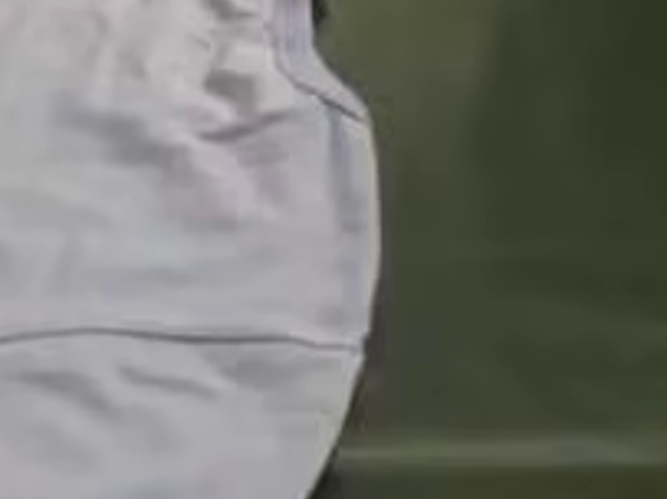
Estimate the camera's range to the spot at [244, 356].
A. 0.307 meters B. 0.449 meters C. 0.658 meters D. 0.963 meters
A. 0.307 meters

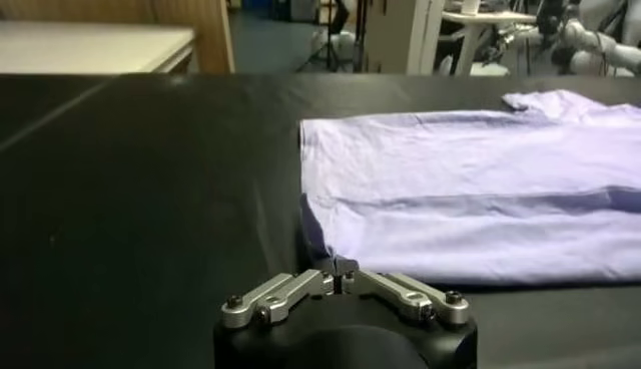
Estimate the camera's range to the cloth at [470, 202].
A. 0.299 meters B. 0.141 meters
A. 0.299 meters

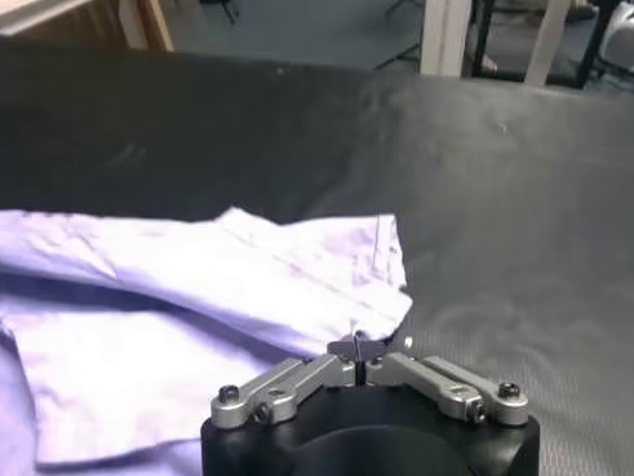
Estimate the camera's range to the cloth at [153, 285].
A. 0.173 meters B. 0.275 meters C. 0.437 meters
B. 0.275 meters

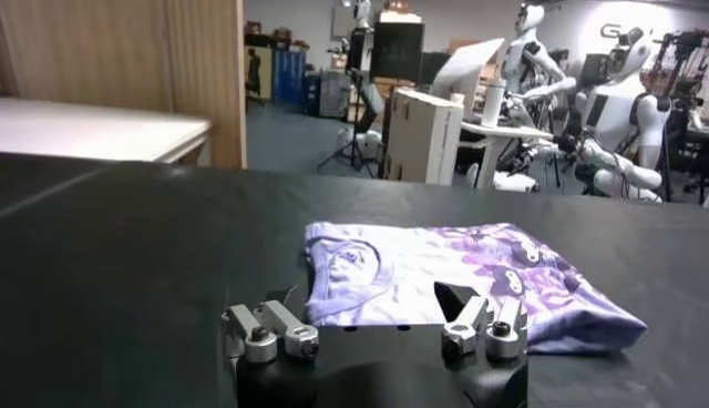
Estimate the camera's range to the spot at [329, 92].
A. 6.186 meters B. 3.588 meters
A. 6.186 meters

